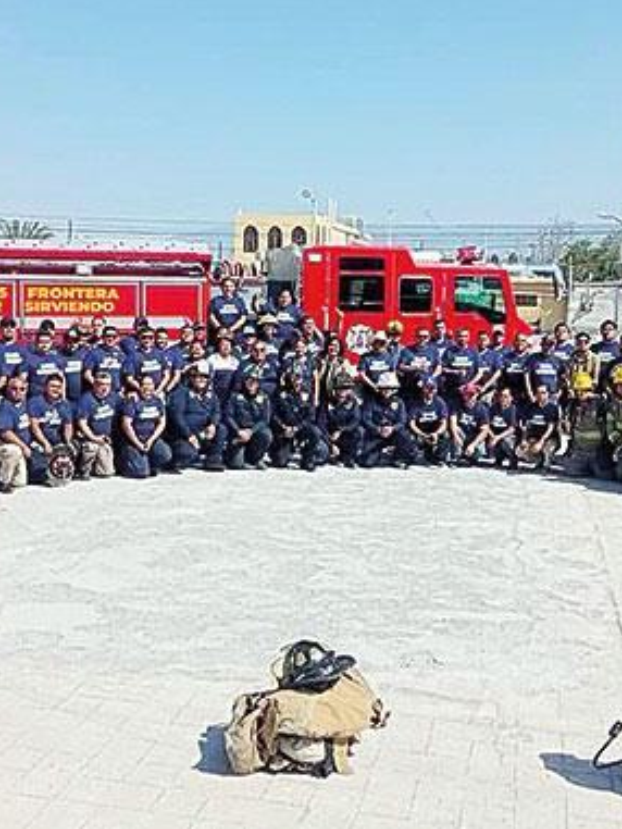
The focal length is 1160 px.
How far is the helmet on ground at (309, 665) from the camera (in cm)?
529.7
